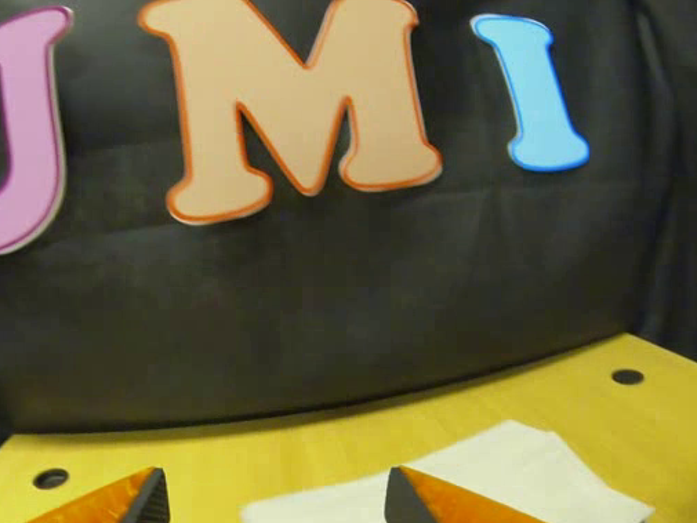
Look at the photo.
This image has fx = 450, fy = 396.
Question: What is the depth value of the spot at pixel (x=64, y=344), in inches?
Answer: 17.3 in

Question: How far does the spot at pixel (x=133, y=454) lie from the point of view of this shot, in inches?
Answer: 19.8 in

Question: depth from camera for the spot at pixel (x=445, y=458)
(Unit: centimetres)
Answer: 46.4 cm

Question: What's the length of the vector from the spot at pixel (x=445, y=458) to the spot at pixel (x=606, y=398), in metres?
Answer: 0.270 m

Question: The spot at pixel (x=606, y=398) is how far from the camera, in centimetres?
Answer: 53.0 cm

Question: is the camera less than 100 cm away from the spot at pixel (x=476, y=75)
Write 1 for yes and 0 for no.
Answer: 1

